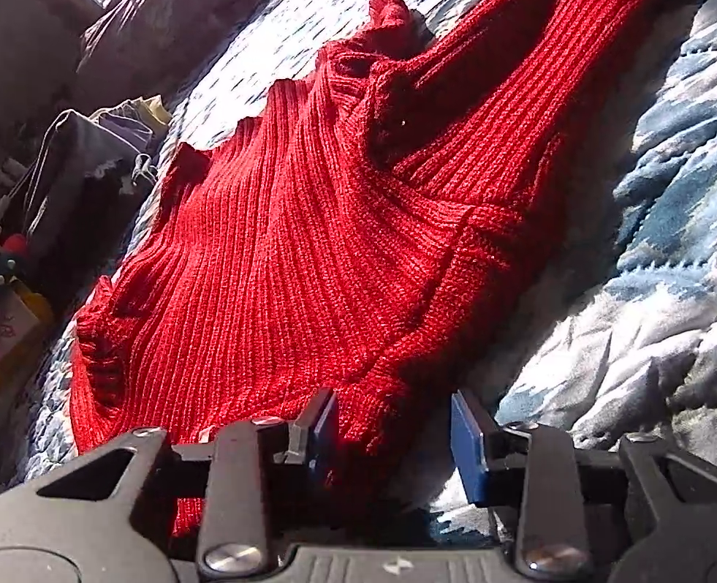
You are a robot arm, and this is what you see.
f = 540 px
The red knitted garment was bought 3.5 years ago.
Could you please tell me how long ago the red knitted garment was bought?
3.5 years ago

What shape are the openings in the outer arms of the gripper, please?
Roughly triangular

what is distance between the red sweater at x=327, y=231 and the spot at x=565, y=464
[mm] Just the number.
154

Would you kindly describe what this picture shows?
An open grey gripper with blue pads reaches towards a red ribbed knit garment lying on a quilted blue, white and grey cover in bright sunlight.

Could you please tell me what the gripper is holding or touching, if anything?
The gripper's jaws are open and not holding anything, though they are right by the red knitted garment.

